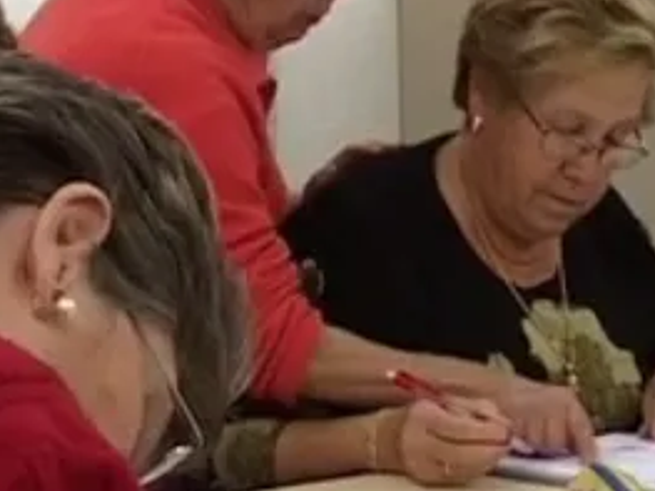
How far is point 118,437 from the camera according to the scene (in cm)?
112

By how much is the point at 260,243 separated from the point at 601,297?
0.49 m

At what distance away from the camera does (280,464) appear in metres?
2.03

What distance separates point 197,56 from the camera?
2.11 m

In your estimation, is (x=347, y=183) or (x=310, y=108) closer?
(x=347, y=183)

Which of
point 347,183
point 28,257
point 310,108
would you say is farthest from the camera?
point 310,108

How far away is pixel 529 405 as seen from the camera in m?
1.98

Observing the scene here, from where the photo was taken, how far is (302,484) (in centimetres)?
198

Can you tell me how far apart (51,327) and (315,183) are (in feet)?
4.27

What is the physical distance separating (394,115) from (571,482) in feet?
5.19

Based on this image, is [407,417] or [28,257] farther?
[407,417]

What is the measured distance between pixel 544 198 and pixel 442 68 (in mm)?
955

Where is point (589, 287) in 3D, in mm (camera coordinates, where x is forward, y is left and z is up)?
(2350, -300, -49)

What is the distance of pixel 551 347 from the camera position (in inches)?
88.2

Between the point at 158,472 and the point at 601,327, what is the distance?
1.09 m

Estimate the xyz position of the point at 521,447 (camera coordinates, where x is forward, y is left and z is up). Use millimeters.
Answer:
(1971, -187, -194)

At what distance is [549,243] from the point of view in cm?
231

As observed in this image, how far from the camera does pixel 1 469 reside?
31.5 inches

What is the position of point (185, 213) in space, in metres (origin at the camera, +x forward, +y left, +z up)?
(1.08, 0.07, 0.02)

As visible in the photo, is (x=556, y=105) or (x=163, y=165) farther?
(x=556, y=105)

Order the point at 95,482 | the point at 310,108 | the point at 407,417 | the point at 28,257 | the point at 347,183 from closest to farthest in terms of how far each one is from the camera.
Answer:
the point at 95,482, the point at 28,257, the point at 407,417, the point at 347,183, the point at 310,108

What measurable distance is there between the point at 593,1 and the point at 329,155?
3.41 feet

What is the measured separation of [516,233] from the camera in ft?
7.46
